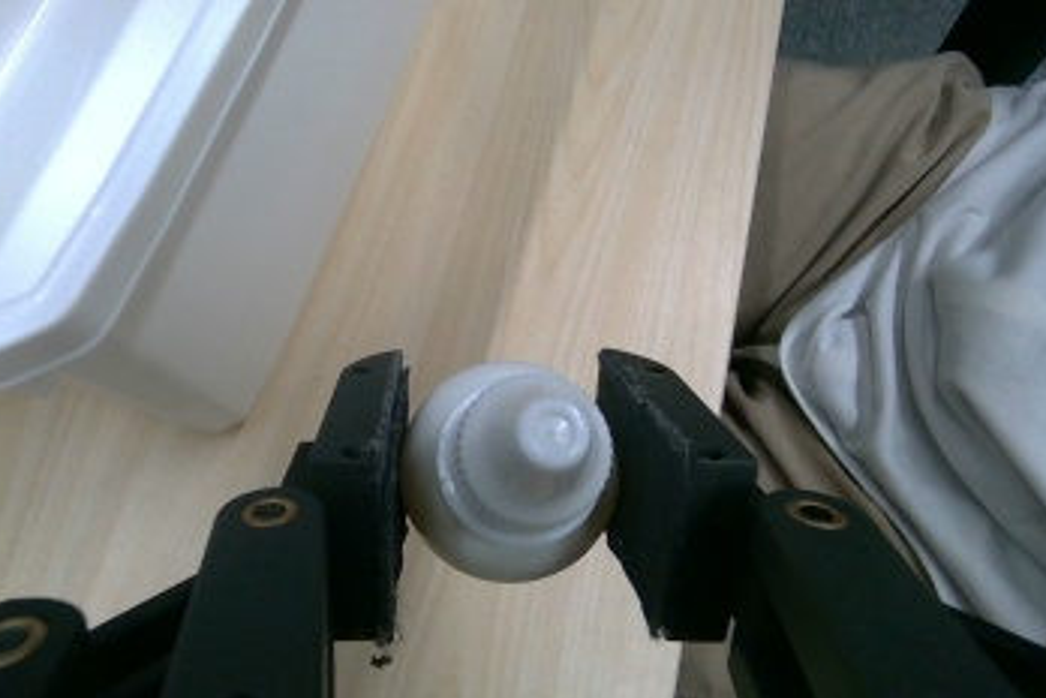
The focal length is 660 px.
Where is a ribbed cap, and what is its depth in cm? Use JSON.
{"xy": [509, 464], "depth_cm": 8.0}
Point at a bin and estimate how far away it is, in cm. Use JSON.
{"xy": [109, 227], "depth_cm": 10.6}
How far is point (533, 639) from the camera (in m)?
0.207
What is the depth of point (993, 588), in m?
0.267
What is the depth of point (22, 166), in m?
0.253
